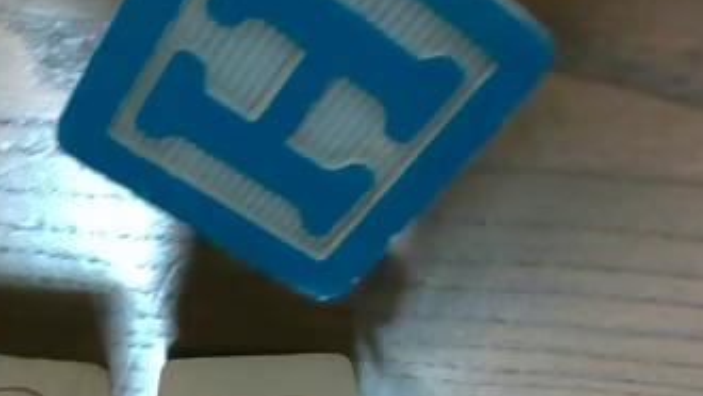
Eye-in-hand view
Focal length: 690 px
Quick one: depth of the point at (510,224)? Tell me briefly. From the viewpoint of this photo, the point at (510,224) is 100 millimeters away.
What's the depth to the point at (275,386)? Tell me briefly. From where the picture was taken, the point at (275,386) is about 101 millimeters away.
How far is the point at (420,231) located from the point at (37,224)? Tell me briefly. The real-world distance between the point at (420,231) and the point at (37,224) is approximately 54 millimeters.
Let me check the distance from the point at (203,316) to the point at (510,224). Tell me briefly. The estimated distance from the point at (510,224) to the point at (203,316) is 46 millimeters.
